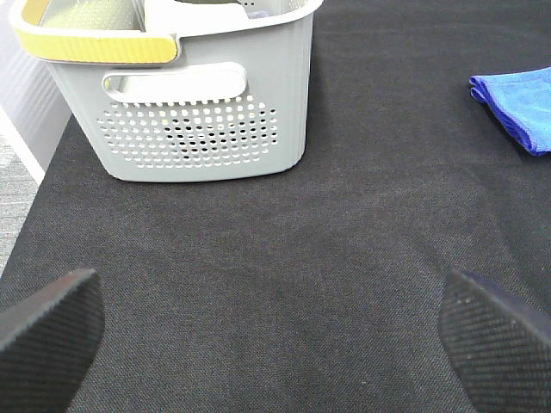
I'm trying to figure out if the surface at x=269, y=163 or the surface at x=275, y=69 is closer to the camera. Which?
surface at x=275, y=69

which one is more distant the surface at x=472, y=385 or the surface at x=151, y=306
surface at x=151, y=306

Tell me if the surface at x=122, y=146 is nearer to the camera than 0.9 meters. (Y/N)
Y

